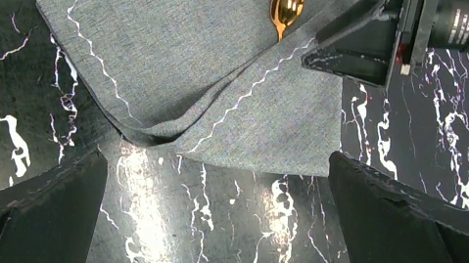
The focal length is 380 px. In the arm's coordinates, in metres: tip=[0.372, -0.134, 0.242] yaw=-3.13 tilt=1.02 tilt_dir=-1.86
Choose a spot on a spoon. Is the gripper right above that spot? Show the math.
Spoon: at (287, 3)
Going straight down, the gripper lands at: (115, 147)
Error right in the image: about 0.174 m
Error up in the image: about 0.159 m
Image right, in the arm's axes = (cos(yaw), sin(yaw)) = (cos(-3.13), sin(-3.13)) = (-1.000, -0.012)
Image up, in the arm's axes = (-sin(yaw), cos(yaw)) = (0.012, -1.000)
Move = error right * image right + error up * image up = 0.174 * (-1.000, -0.012) + 0.159 * (0.012, -1.000) = (-0.172, -0.161) m
Target = tip + move = (0.372, -0.134) + (-0.172, -0.161) = (0.200, -0.295) m
Distance to move = sqrt((-0.172)^2 + (-0.161)^2) = 0.236 m
Lined up (within 0.02 m)? 0.236 >= 0.02, so no
